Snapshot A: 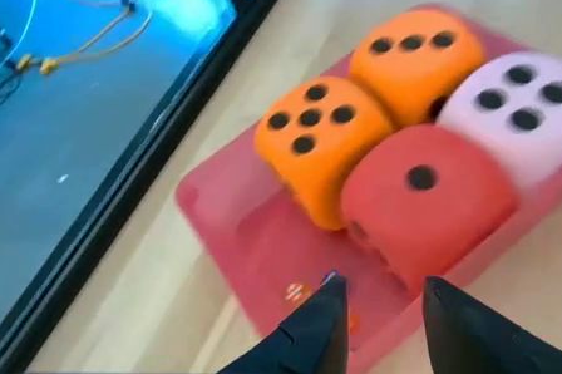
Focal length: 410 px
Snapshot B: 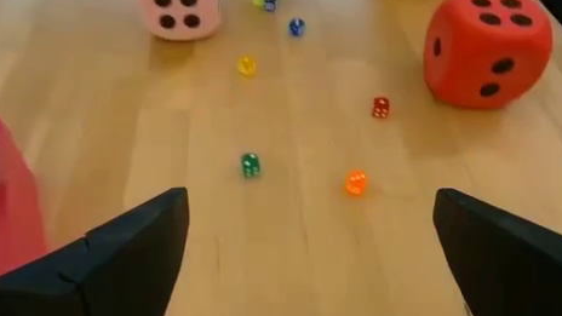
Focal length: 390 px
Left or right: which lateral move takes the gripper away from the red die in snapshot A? Left.
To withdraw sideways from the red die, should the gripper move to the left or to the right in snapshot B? Left.
